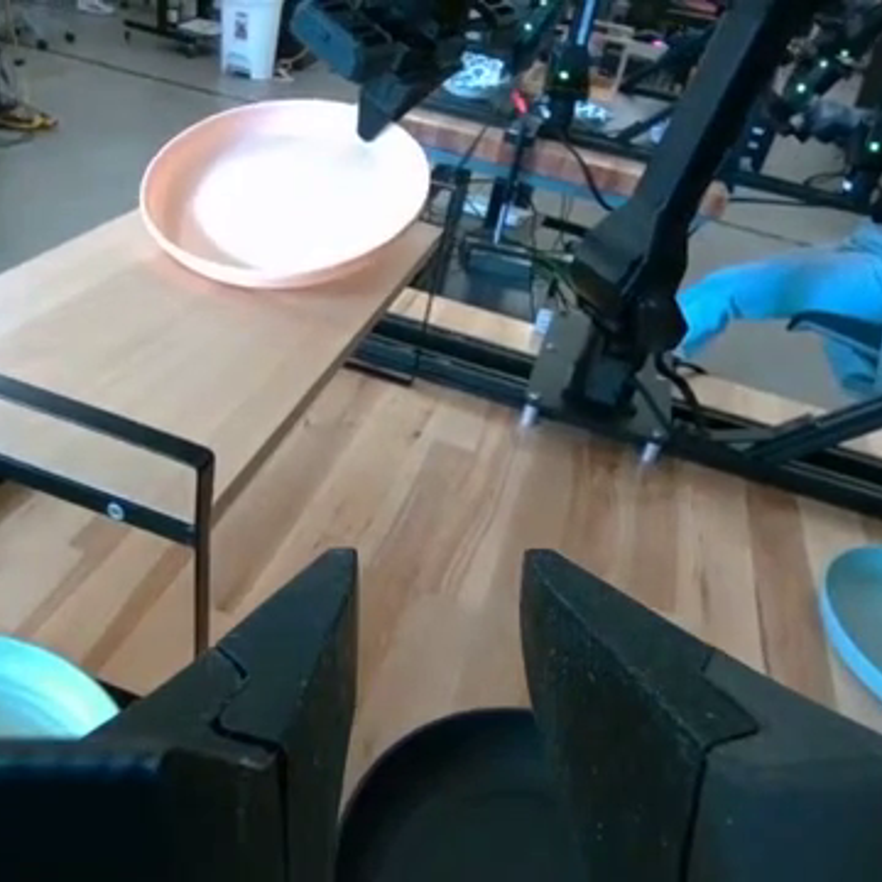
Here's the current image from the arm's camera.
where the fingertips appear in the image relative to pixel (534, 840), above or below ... above
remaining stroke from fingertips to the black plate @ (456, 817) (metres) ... 0.20
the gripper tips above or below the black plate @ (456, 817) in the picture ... above
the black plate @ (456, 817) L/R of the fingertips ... right
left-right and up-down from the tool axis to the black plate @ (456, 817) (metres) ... right by 0.03, then down by 0.24
